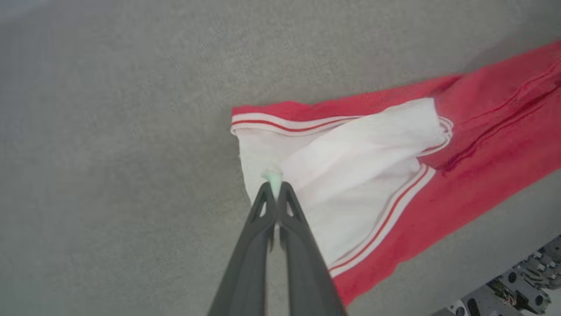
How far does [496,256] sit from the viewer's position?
0.808 feet

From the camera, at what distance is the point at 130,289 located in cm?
19.3

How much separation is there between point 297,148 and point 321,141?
22 mm

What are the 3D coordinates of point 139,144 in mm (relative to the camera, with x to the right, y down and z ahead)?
(-134, -7, 202)

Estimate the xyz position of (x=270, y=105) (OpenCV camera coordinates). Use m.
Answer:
(-0.009, -0.043, 0.201)

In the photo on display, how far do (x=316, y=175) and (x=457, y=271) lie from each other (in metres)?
0.21

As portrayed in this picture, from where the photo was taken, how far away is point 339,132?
7.47 inches

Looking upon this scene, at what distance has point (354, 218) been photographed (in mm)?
194

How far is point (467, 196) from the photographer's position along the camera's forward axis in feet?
0.71

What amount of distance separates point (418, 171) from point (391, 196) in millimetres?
38

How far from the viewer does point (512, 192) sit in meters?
0.24

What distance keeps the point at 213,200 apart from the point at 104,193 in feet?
0.34

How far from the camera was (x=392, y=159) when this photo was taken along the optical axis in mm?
196

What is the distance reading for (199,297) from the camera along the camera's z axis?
0.653 ft

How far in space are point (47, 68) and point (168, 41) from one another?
0.13 meters

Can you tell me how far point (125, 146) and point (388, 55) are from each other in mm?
281

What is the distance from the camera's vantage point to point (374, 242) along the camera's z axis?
0.20 meters

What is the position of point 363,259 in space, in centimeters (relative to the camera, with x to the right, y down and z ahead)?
(7.7, 10.0, 19.6)
